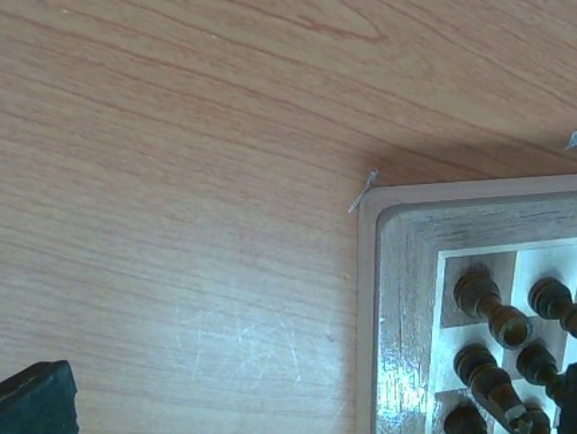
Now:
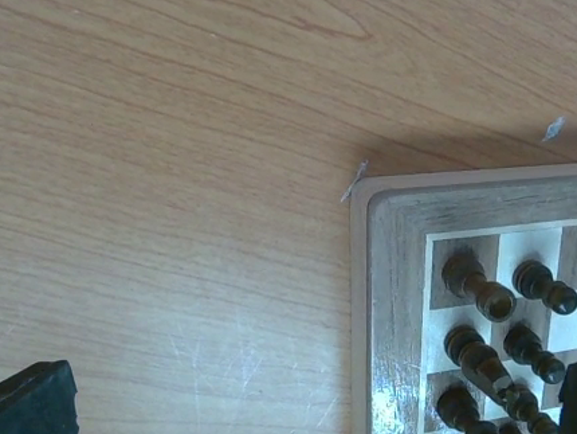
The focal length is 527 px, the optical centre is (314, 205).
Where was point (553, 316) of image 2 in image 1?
[570, 337]
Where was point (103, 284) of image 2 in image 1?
[99, 296]
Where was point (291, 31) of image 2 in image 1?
[298, 32]
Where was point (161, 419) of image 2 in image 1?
[159, 432]
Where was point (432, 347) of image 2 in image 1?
[441, 366]
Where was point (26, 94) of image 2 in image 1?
[13, 100]
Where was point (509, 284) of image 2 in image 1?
[524, 303]
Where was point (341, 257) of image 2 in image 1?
[348, 269]
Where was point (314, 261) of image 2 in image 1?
[319, 273]
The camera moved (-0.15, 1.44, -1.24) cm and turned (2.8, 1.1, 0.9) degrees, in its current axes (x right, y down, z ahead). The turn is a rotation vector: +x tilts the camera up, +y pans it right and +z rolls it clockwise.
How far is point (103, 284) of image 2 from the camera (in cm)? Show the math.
Match in image 1: (99, 296)
Lens distortion: small
Without the rotation = (99, 296) rotated by (-2.8, -1.1, -0.9) degrees = (87, 327)
Parallax in y = 327 - 284 = 43 px
Pixels from centre = 327 - 205 = 122 px
Depth = (focal length * move down - pixels from centre * move ahead) / parallax = (527 * 1.44 - 122 * (-1.24)) / 43 = (758.88 - (-151.28)) / 43 = 910.16 / 43 = 21.2 cm
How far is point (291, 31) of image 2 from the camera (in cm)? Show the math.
Match in image 1: (298, 32)
Lens distortion: small
Without the rotation = (298, 32) rotated by (-2.8, -1.1, -0.9) degrees = (286, 60)
Parallax in y = 60 - 31 = 29 px
Pixels from centre = 60 - 205 = -145 px
Depth = (focal length * move down - pixels from centre * move ahead) / parallax = (527 * 1.44 - (-145) * (-1.24)) / 29 = (758.88 - 179.8) / 29 = 579.08 / 29 = 20.0 cm
